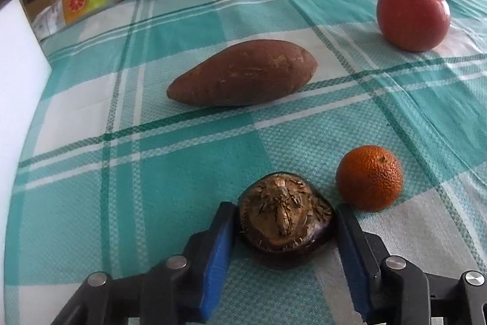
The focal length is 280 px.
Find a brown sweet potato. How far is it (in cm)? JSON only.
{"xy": [258, 70], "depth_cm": 14.9}
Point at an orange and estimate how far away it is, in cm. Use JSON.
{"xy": [370, 174], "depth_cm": 11.4}
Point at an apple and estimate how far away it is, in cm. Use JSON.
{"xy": [411, 15], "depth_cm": 18.6}
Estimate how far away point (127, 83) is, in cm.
19.2
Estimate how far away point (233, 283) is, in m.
0.108
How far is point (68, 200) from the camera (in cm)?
12.8
